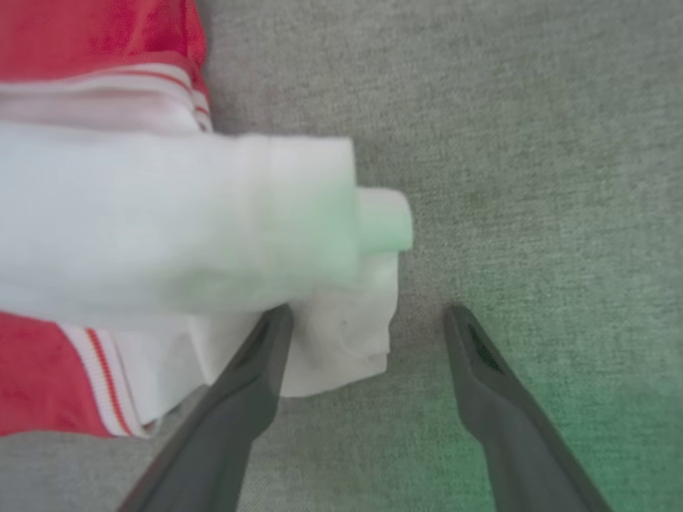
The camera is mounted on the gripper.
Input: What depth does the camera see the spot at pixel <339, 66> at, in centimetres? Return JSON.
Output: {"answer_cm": 11.1}
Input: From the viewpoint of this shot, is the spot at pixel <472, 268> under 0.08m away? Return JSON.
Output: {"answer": false}
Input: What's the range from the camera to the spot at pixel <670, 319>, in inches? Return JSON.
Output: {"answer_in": 3.4}
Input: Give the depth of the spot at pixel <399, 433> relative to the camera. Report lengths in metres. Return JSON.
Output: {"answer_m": 0.100}
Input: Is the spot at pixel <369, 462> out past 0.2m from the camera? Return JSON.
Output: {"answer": false}
